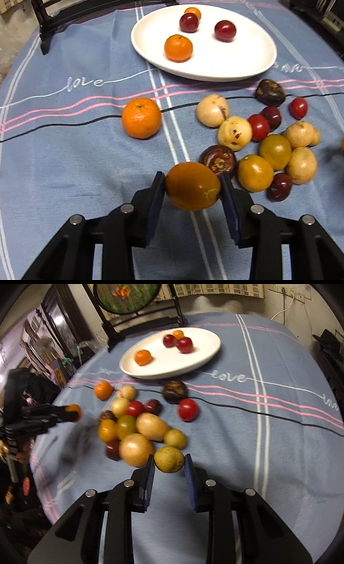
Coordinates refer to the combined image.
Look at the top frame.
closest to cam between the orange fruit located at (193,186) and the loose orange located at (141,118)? orange fruit
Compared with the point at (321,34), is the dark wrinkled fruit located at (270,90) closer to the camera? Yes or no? Yes.
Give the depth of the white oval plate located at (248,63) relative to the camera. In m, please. 0.253
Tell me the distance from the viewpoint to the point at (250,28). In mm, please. 284
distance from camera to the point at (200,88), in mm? 235
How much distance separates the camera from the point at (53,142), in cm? 19.7
